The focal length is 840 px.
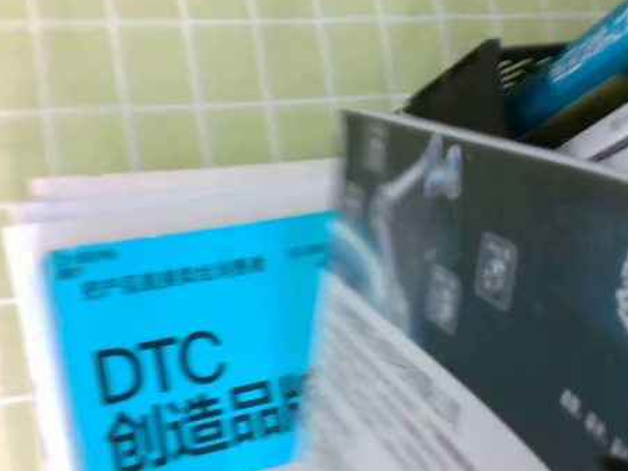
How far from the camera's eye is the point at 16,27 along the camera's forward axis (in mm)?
450

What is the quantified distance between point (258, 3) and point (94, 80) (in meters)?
0.109

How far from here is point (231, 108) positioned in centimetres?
48.5

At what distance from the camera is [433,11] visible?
54.2 centimetres

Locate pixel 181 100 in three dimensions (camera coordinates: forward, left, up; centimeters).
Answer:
(47.7, 7.4, 7.5)

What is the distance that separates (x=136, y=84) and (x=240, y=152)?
0.066 m

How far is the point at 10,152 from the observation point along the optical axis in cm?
43.9

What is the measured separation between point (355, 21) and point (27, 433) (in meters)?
0.302

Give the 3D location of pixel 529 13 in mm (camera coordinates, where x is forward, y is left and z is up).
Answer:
(565, -140, 144)

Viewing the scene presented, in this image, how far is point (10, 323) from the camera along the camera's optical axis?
0.422 m

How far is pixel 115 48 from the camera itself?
0.470 meters

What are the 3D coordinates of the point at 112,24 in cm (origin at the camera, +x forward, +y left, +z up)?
(47.2, 11.0, 11.5)

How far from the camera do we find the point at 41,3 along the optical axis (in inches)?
18.06

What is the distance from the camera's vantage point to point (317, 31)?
0.514 metres

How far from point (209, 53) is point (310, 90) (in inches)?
2.44

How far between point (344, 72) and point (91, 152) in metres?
0.158

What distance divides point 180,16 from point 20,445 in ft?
0.813

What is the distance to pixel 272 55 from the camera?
50.1cm
